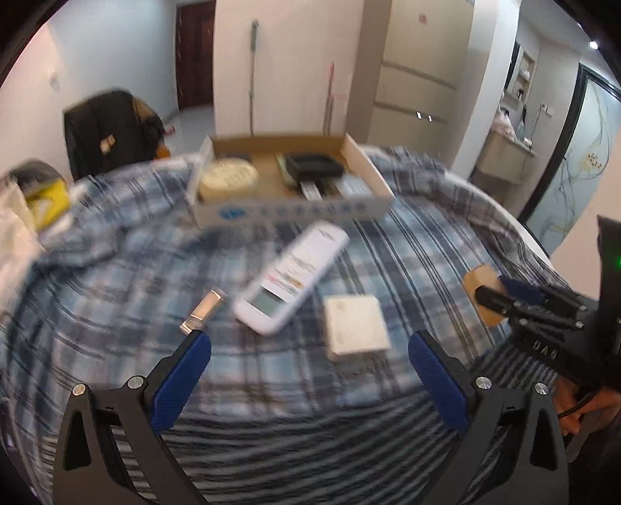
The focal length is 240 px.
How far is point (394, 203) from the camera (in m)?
0.333
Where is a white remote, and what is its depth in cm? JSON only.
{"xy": [272, 297], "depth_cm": 18.9}
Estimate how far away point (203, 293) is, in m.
0.199
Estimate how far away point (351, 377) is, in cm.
16.5
